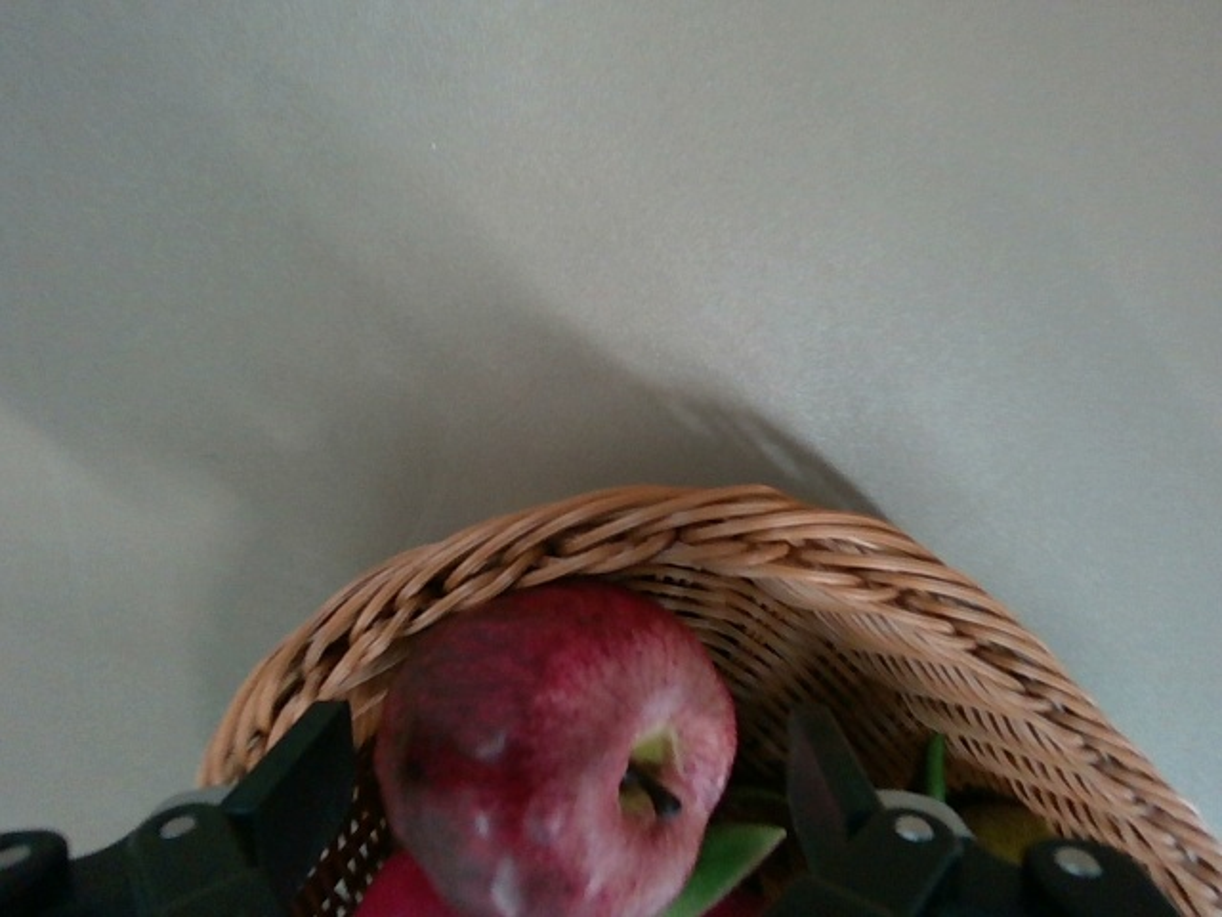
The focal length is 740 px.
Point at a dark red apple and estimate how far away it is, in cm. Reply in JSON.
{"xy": [554, 755], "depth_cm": 13.9}
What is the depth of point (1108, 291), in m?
0.21
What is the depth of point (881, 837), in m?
0.10
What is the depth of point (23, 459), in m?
0.21
